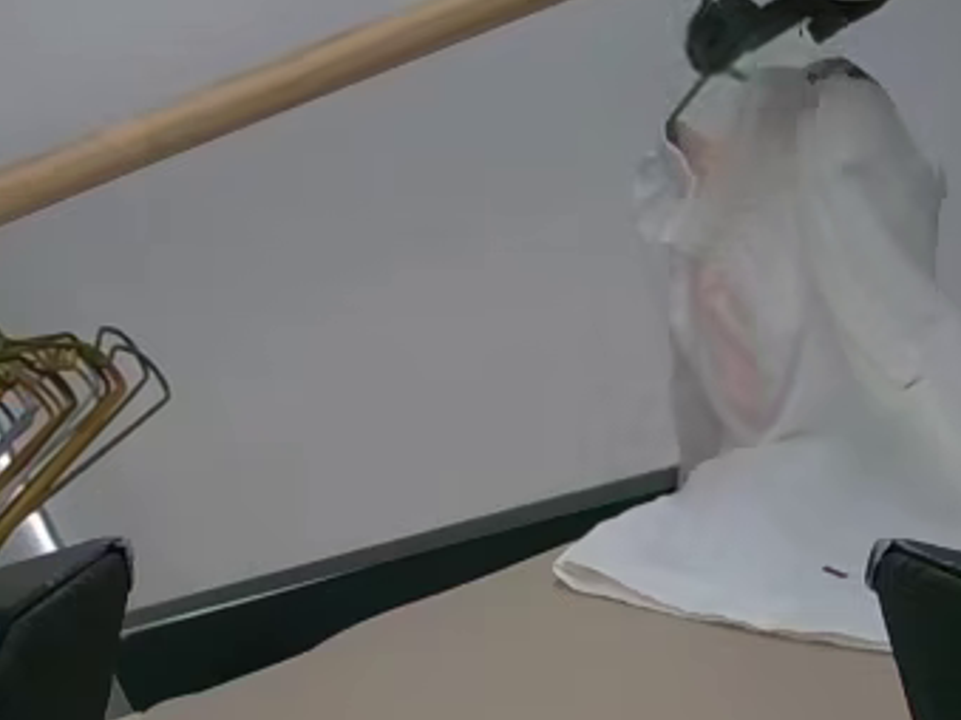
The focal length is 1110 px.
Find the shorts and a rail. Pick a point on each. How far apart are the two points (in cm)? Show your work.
Shorts: at (809, 375), depth ≈ 54.9 cm
Rail: at (284, 89), depth ≈ 62.2 cm
Difference across the image ≈ 31.8 cm
Depth difference = 62.2 - 54.9 = 7.3 cm
Distance = √(difference across the image² + depth difference²) = √(31.8² + 7.3²) = 32.6 cm
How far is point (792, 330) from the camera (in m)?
0.54
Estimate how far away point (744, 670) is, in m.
0.48
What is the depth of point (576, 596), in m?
0.60
